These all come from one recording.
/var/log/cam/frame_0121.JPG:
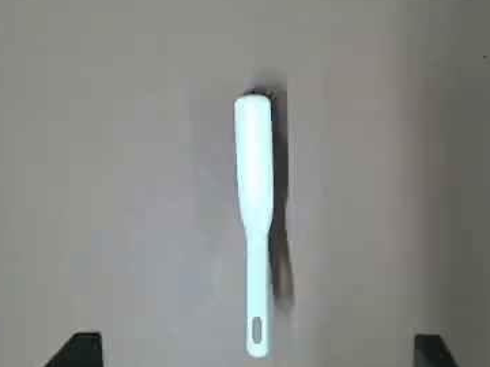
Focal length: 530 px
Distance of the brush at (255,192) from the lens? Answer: 56.4cm.
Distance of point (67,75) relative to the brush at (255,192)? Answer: 27.1cm.
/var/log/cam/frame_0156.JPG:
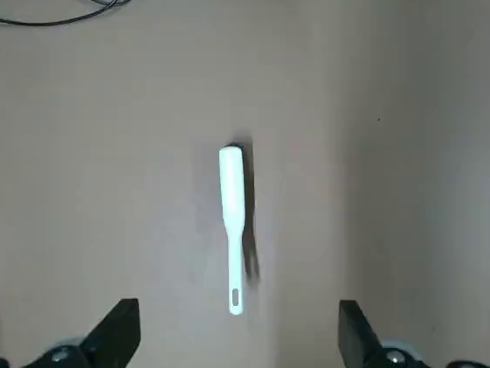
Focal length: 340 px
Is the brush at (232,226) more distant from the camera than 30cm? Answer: Yes.
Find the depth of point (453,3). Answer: 56.0cm.
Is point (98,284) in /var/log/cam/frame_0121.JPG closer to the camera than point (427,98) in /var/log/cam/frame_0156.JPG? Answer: No.
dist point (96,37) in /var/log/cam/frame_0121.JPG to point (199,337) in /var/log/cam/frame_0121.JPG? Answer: 38.0cm.
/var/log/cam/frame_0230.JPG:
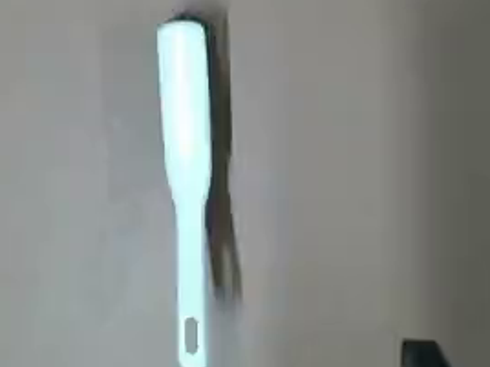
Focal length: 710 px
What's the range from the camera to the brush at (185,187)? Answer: 57.0cm.
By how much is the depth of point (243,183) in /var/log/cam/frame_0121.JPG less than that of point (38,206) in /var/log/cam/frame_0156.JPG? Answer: 10.0cm.
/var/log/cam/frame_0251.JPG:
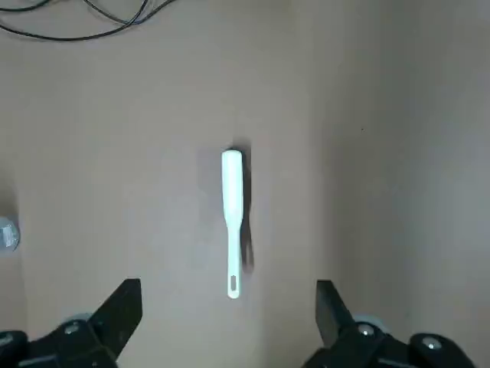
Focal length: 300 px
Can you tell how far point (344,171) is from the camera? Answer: 59.7cm.
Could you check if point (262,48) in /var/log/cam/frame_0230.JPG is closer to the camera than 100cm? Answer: Yes.
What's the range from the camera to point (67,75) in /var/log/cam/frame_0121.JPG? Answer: 64.0cm.
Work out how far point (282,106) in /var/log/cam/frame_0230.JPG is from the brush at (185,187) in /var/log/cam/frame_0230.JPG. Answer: 11.3cm.
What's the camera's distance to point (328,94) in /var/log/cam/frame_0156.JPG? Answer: 59.2cm.
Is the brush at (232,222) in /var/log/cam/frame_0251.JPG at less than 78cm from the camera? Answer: Yes.
